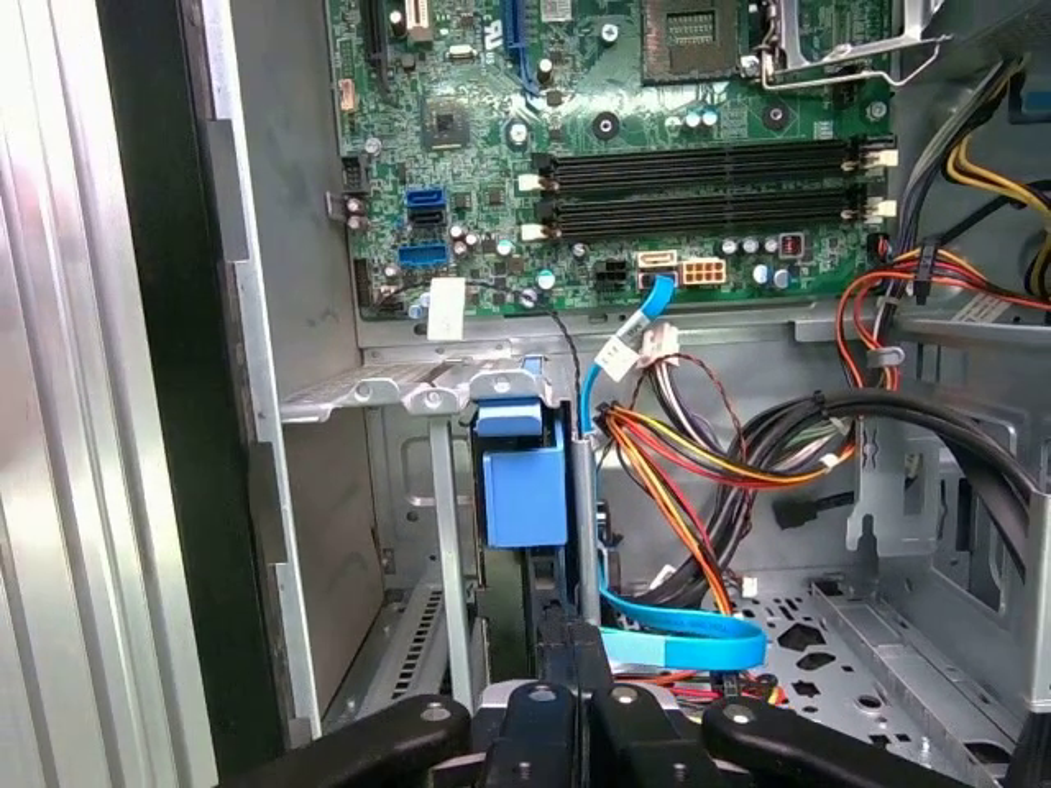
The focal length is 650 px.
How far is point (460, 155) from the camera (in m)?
0.29
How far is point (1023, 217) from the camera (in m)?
0.30
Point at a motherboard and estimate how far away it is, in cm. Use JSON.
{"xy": [555, 151], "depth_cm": 29.1}
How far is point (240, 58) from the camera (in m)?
0.21
